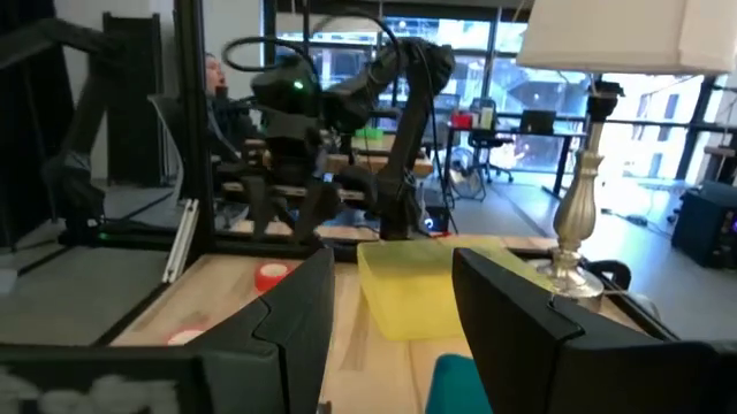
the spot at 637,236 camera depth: 3.23 m
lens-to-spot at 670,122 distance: 3.83 m
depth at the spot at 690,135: 3.79 m
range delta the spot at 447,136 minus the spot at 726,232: 1.24 m
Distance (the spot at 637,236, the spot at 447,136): 1.92 m
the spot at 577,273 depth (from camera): 0.61 m
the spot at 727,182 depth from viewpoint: 3.01 m
